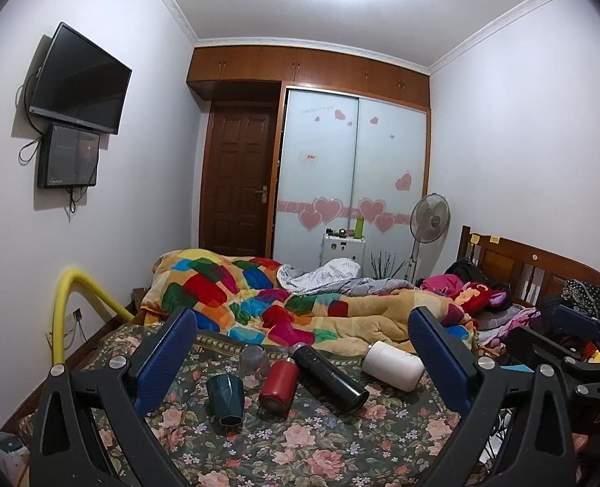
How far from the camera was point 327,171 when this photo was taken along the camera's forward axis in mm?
2308

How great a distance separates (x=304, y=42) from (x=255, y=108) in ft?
3.343

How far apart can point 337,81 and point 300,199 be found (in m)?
1.243

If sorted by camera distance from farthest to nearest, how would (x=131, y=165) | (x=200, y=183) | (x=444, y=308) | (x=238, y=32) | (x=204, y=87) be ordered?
(x=200, y=183), (x=204, y=87), (x=238, y=32), (x=131, y=165), (x=444, y=308)

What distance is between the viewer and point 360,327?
869 mm

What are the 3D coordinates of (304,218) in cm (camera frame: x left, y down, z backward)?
(-4.7, -24.1, -238.6)

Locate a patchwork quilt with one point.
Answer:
(286,301)

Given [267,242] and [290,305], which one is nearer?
[290,305]

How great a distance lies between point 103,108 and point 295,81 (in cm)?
175.1

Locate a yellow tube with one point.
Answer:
[59, 308]

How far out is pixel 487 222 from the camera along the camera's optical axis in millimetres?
1430

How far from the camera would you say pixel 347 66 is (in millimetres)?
2050

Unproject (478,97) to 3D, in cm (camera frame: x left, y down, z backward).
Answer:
(-140.9, -114.4, -137.0)

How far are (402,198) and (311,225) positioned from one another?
3.134 feet

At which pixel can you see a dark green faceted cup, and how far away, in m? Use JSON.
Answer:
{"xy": [225, 398], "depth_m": 0.372}

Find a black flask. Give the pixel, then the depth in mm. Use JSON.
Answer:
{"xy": [327, 377], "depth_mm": 455}

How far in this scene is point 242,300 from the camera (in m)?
1.055

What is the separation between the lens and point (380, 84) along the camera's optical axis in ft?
6.885

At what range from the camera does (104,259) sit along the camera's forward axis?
1262 mm

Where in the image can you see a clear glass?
(253, 358)

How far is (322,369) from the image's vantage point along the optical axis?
47.5 centimetres

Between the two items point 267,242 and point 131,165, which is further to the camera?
point 267,242

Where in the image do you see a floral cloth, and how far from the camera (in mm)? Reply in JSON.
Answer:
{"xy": [302, 445], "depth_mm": 336}
